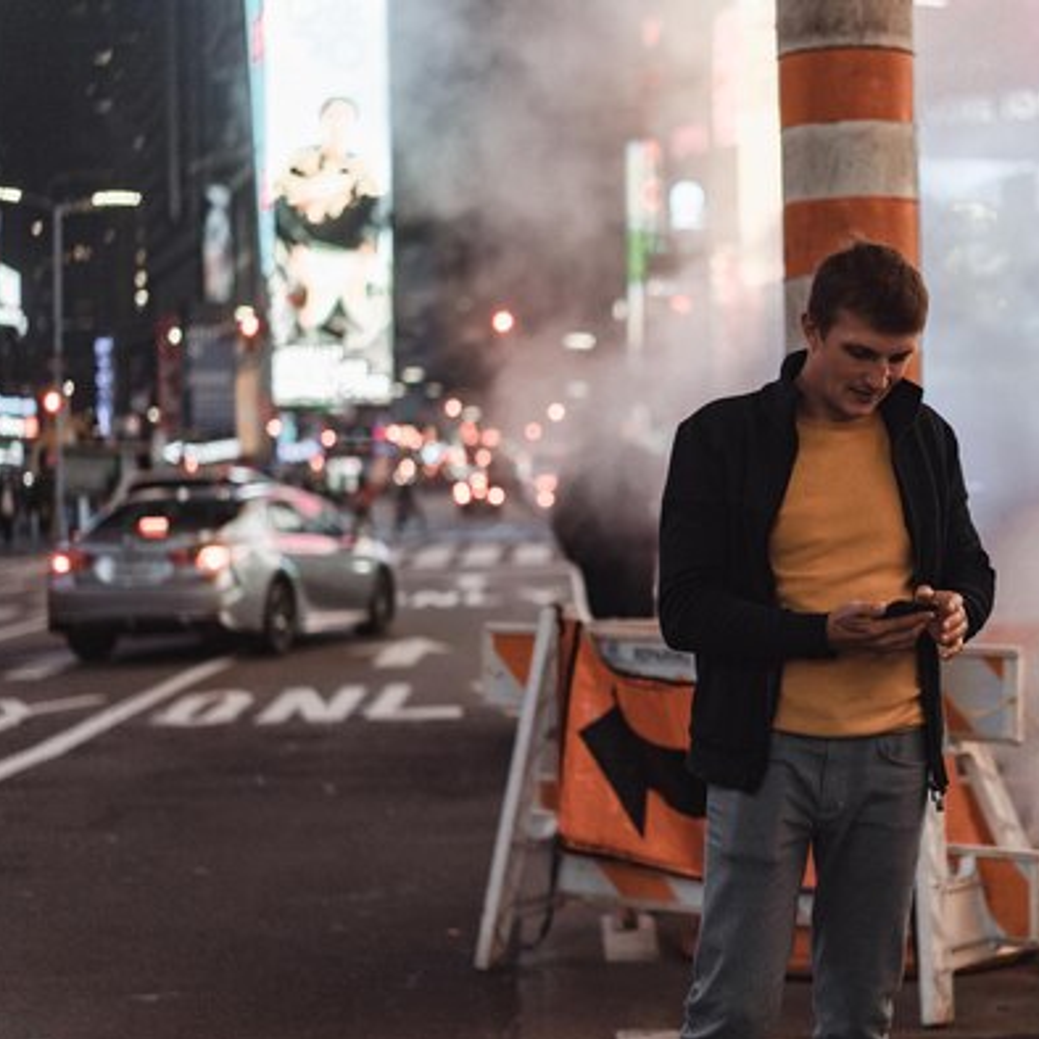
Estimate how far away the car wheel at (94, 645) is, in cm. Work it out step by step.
Edge pixels: (64, 637), (118, 637)
Real size ≈ 38.8 cm
Apparent size = 118 - 64 = 54 px
Focal length ≈ 2230 px
Distance = focal length · real size / apparent size = 2230 · 38.8 / 54 = 1602.3 cm
